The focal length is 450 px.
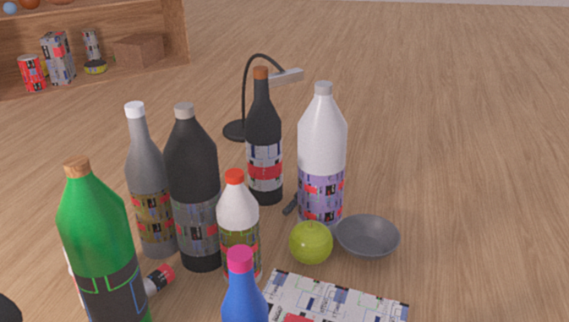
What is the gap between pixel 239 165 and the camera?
3.679 feet

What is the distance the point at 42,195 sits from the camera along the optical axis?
3.349 feet

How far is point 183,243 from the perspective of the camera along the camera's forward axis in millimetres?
783

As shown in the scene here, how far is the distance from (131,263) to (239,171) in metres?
0.205

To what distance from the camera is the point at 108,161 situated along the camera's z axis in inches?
45.07

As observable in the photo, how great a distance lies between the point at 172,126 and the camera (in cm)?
131.2

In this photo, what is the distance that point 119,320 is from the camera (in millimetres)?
643

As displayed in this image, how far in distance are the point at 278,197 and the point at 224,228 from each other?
27.8 cm

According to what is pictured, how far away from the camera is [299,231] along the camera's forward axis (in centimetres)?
79.9

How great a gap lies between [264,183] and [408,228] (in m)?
0.306

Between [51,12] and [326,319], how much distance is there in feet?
4.353

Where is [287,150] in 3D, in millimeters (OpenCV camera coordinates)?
(8, -29, 1182)

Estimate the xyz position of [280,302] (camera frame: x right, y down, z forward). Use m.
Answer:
(-0.007, 0.231, 0.740)

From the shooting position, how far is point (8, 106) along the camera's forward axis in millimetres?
1454

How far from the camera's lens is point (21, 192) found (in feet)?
3.391

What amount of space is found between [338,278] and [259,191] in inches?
10.28

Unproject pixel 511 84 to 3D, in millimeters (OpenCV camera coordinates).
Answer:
(766, -258, 1532)
